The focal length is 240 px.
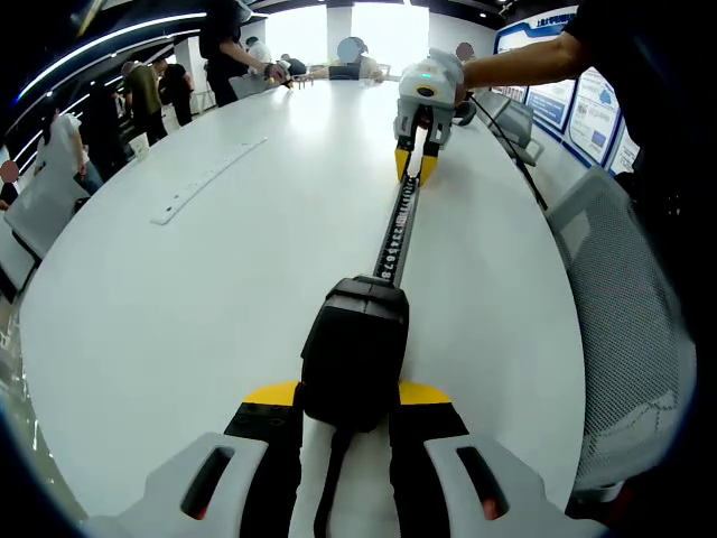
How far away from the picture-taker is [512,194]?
35.2cm

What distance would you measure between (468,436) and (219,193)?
1.329 ft

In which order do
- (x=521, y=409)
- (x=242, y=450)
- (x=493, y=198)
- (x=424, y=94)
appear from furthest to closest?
(x=493, y=198)
(x=424, y=94)
(x=521, y=409)
(x=242, y=450)

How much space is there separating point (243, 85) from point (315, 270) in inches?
54.19

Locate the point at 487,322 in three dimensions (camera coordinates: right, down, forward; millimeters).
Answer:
(131, 47, 201)

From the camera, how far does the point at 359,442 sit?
13.4cm

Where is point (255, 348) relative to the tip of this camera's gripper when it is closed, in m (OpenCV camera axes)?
(-0.086, 0.004, 0.065)

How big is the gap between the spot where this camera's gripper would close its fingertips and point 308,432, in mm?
68

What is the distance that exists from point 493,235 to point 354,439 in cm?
28.6

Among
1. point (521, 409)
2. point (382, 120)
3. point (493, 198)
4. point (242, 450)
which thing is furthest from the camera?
point (382, 120)

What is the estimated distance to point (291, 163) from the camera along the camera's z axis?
0.37 metres

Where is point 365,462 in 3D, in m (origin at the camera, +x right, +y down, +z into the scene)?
(0.008, 0.130, 0.125)

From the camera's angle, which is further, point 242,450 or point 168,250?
point 168,250

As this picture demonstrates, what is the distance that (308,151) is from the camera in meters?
0.40

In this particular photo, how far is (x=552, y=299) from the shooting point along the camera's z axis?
0.21m

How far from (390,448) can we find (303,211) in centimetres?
26.9

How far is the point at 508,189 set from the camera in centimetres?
36.1

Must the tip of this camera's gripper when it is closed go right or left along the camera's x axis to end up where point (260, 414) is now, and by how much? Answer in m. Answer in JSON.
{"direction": "left", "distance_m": 0.041}

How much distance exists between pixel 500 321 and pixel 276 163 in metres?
0.41

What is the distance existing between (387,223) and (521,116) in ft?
9.52

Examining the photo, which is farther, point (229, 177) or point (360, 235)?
point (229, 177)

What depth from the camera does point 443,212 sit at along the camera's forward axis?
296 mm

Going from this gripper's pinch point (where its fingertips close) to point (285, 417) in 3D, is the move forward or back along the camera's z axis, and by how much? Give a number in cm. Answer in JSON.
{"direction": "back", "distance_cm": 3.7}

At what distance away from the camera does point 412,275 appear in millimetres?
231

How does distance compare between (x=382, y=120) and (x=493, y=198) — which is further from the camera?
(x=382, y=120)

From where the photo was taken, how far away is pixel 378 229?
26.9 cm

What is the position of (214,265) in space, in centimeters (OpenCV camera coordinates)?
(-15.4, -0.9, 23.0)
